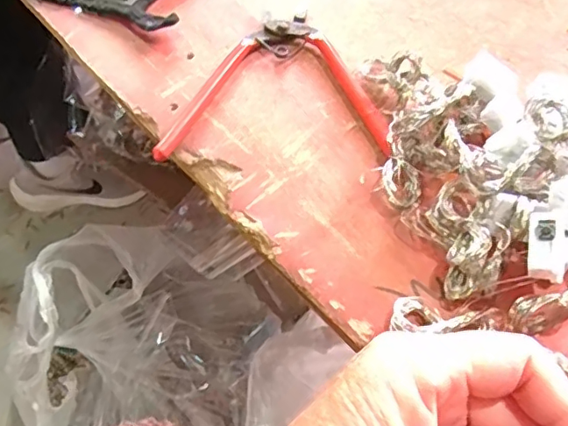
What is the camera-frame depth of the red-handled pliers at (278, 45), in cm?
33.2
